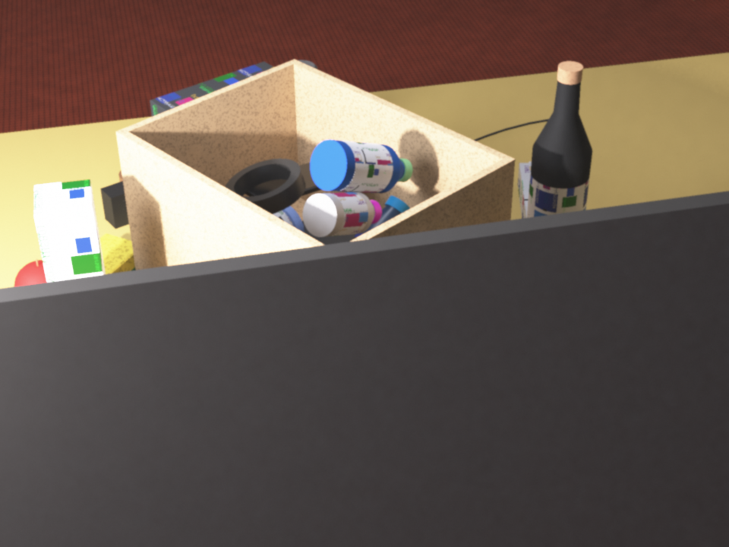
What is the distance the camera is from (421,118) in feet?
5.02

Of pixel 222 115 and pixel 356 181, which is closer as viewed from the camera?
pixel 356 181

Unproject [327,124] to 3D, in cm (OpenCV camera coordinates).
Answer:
(-5.1, -20.7, 166.8)

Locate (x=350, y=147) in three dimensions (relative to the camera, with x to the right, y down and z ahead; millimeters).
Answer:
(-17, -150, 1427)

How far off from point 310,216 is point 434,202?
0.515 feet

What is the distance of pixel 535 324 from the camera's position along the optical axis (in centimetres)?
110.2

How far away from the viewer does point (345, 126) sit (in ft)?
5.38

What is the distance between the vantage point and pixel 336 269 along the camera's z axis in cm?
101.6

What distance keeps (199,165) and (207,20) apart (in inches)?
116.59

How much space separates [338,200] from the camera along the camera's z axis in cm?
141.5

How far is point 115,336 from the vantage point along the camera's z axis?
39.50 inches

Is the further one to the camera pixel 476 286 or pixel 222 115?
pixel 222 115

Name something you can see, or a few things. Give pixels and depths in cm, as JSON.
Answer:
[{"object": "bottle", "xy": [340, 213], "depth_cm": 140.9}]

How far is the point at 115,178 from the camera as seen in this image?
6.059 feet

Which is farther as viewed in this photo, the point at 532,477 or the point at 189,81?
the point at 189,81

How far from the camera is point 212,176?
1.65 meters

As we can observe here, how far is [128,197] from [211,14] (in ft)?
10.12

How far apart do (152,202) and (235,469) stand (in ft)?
1.65
